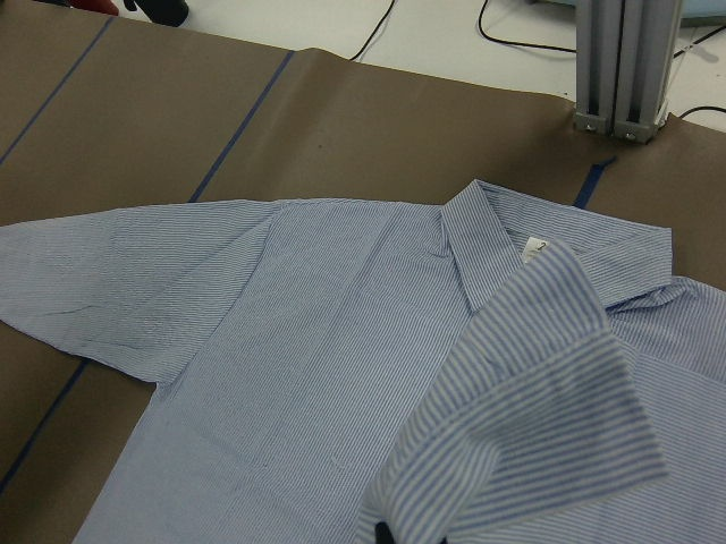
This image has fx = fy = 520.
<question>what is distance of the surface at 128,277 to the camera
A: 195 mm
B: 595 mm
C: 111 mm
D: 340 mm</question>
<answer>B</answer>
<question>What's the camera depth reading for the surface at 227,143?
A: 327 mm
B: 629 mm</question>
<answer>B</answer>
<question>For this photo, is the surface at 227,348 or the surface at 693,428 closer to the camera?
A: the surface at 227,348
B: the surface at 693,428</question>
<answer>B</answer>
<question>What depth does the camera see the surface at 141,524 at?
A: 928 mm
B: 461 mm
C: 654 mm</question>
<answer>B</answer>
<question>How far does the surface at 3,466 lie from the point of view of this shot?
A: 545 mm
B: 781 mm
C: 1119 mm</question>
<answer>A</answer>
